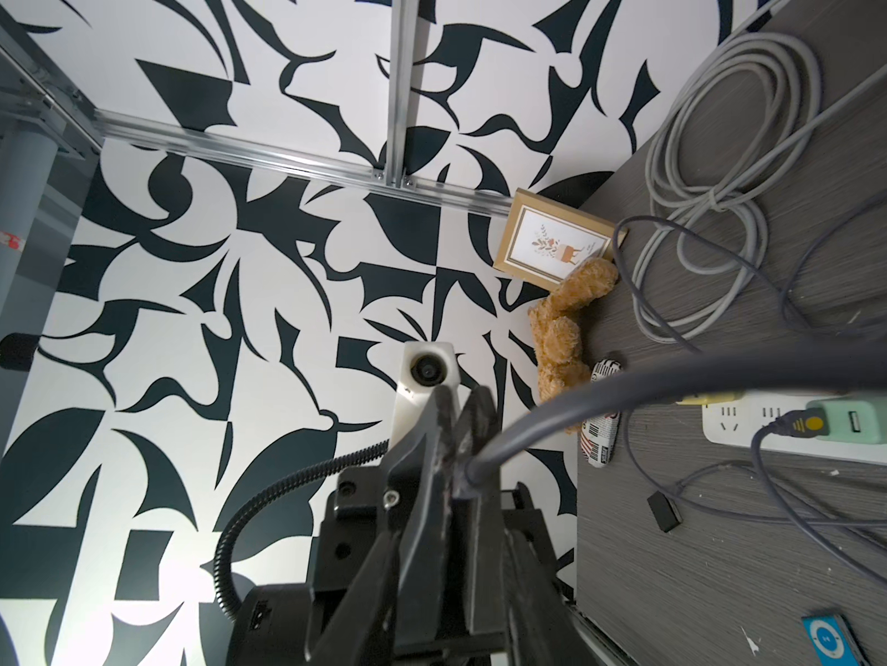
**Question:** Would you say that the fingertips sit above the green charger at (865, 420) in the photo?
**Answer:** no

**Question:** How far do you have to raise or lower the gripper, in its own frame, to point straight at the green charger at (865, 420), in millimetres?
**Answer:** down by 61 mm

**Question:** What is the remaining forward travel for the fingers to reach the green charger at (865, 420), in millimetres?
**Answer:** 127 mm

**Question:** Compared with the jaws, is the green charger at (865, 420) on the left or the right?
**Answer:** right

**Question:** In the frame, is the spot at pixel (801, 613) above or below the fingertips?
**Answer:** below

